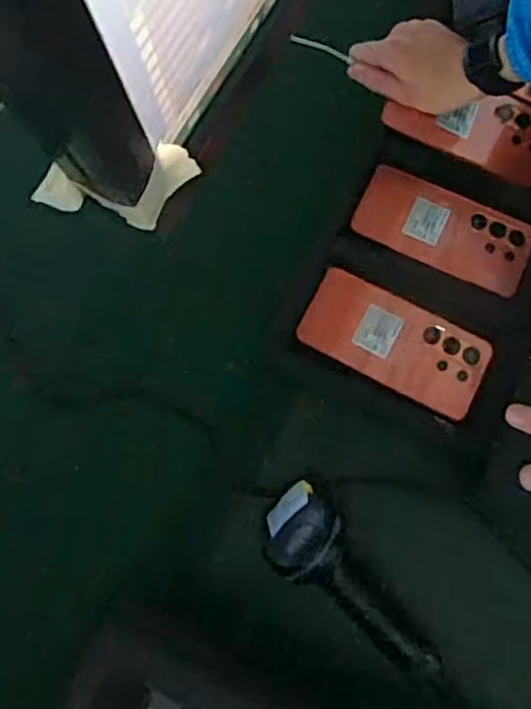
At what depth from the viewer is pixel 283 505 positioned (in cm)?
61.2

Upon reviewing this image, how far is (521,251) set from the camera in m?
0.620

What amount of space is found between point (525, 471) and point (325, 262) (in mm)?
271

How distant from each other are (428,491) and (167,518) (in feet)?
0.740

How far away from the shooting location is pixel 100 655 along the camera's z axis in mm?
551

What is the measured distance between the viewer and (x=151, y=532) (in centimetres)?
61.7

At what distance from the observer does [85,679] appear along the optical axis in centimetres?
54.3

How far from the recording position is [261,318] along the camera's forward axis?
0.636 metres

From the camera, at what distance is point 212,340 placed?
0.635 m

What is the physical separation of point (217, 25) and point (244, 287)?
44.7 cm

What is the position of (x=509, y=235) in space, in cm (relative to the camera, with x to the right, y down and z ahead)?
(24.0, -12.0, 62.4)

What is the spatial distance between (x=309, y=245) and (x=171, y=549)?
281 mm

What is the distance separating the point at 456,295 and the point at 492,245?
0.062 m

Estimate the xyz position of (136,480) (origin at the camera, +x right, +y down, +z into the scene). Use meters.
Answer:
(-0.102, 0.095, 0.627)

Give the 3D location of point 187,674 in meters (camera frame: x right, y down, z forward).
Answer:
(-0.048, 0.214, 0.551)

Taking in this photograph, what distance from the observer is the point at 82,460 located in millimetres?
619

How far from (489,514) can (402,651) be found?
0.419 feet

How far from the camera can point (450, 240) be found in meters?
0.634
